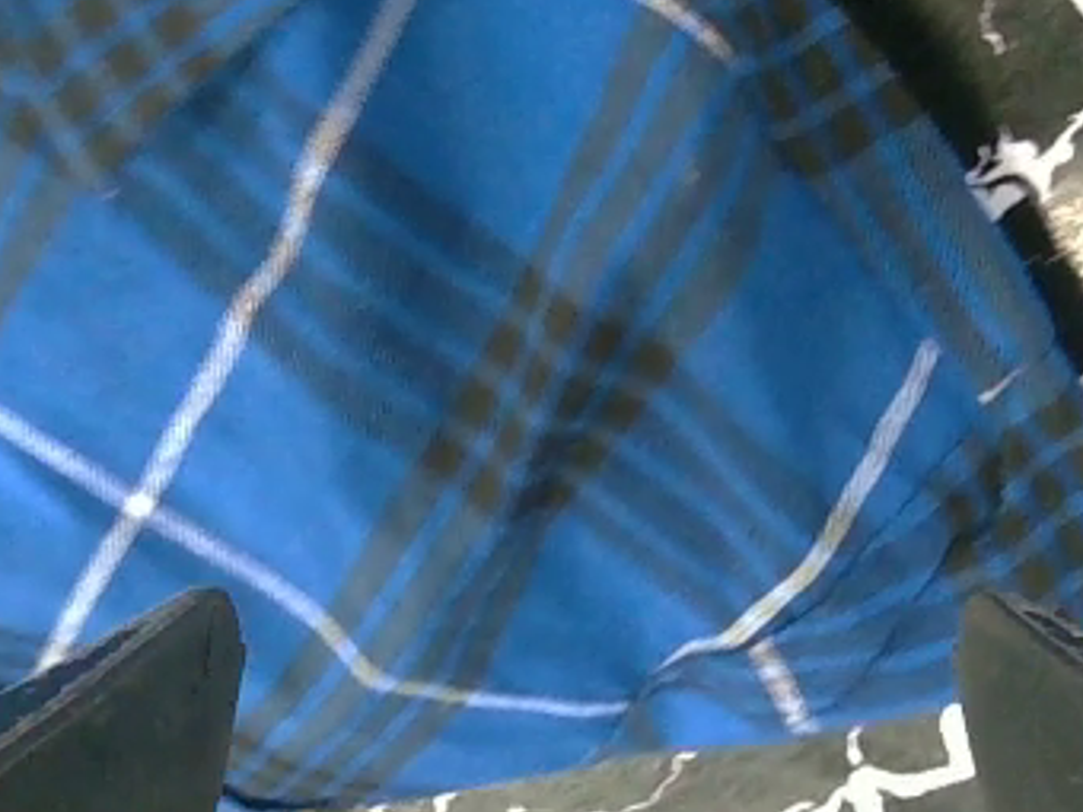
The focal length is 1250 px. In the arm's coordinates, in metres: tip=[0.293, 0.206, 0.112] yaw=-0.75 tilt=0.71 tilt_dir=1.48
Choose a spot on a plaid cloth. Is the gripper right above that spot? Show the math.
Plaid cloth: at (281, 138)
Spot straight below the gripper: (772, 467)
Gap right in the image ≈ -0.071 m
Gap up in the image ≈ 0.051 m
Image right, in the arm's axes = (cos(yaw), sin(yaw)) = (cos(-0.75), sin(-0.75)) = (0.732, -0.682)
Image up, in the arm's axes = (-sin(yaw), cos(yaw)) = (0.682, 0.732)
Move = gap right · image right + gap up · image up = -0.071 · (0.732, -0.682) + 0.051 · (0.682, 0.732) = (-0.017, 0.086) m
Goal = tip + move = (0.293, 0.206) + (-0.017, 0.086) = (0.276, 0.292) m
Length of the move = √((-0.017)² + 0.086²) = 0.088 m
Lined up (within 0.02 m)? 0.088 ≥ 0.02, so no
